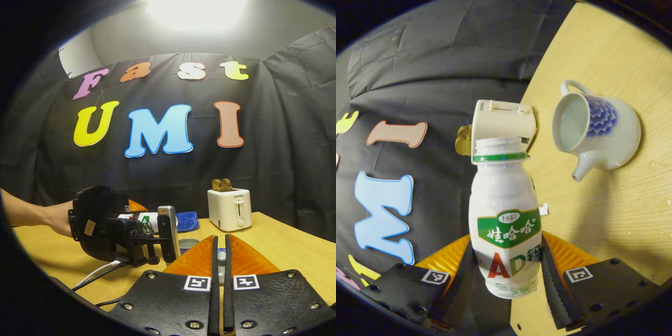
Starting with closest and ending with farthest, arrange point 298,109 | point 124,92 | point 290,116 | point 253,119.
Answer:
point 298,109
point 290,116
point 253,119
point 124,92

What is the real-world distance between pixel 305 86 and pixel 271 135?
39.6cm

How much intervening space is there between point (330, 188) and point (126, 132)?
103.1cm

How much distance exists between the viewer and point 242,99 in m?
0.767

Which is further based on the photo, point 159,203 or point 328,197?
point 159,203

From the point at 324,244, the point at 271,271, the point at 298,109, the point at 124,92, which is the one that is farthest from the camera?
the point at 124,92

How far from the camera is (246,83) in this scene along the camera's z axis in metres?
0.793

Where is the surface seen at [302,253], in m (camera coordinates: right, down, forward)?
(0.273, 0.224, 0.173)

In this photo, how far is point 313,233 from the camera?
0.335 meters

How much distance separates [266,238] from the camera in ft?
1.034

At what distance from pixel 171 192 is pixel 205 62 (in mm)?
1152

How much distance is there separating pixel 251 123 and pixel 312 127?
1.218ft

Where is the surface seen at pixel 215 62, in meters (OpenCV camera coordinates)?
(0.286, -0.987, 0.894)

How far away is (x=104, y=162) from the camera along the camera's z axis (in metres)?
0.794

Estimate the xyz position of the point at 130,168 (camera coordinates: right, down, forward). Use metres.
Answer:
(-0.202, 0.003, 0.777)

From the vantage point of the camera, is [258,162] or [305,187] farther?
[258,162]

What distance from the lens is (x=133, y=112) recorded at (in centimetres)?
83.4

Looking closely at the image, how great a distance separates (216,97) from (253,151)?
1.467 feet

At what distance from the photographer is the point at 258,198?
655 mm

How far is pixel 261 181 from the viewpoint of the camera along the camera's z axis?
2.161 ft

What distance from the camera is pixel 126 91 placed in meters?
0.881

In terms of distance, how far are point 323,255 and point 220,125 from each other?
2.604 feet

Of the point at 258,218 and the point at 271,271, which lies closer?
the point at 271,271
